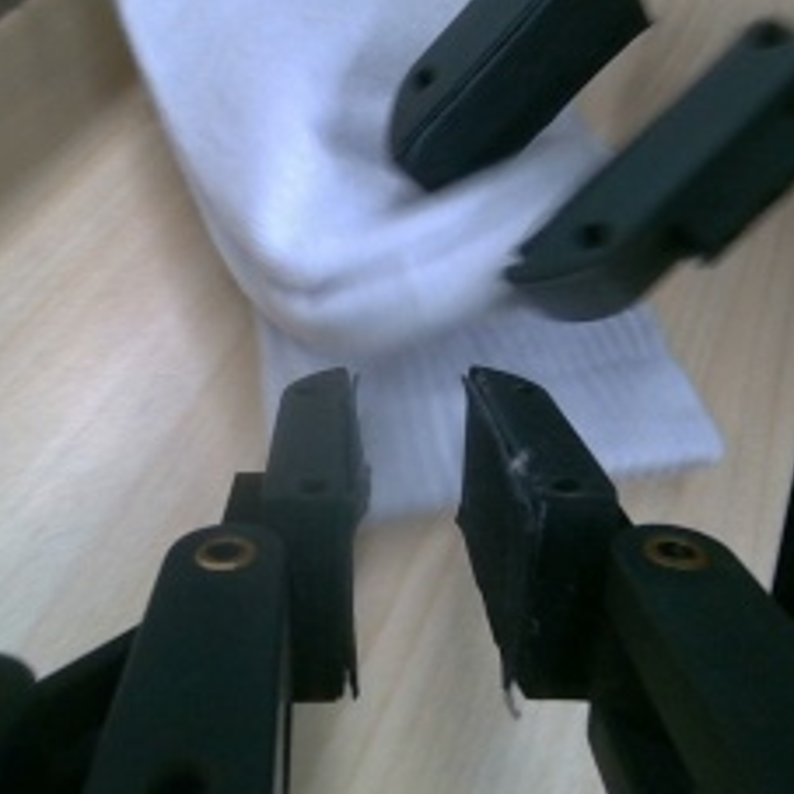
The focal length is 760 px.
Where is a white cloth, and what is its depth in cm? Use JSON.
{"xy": [278, 47], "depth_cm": 12.1}
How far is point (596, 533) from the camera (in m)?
0.07
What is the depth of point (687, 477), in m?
0.14
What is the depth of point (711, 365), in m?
0.16
